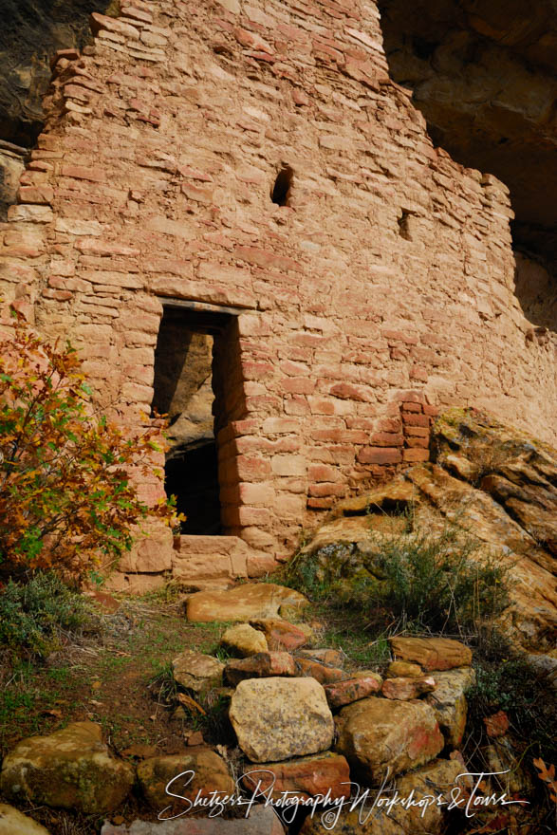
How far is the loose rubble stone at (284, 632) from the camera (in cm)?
256.1
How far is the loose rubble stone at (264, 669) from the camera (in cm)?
208.8
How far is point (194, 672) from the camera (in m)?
2.15
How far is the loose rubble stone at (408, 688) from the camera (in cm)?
212.7
